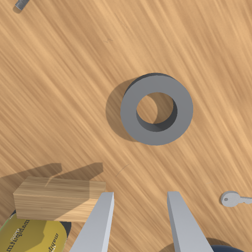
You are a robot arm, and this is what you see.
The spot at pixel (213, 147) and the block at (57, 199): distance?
around 14.8 cm
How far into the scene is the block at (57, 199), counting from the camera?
around 17.6 cm
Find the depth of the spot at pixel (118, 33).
around 15.0 cm
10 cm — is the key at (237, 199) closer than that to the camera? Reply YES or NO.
NO
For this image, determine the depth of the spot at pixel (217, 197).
around 19.9 cm
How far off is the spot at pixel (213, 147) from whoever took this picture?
around 17.9 cm
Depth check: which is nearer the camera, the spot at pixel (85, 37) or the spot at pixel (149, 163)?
the spot at pixel (85, 37)
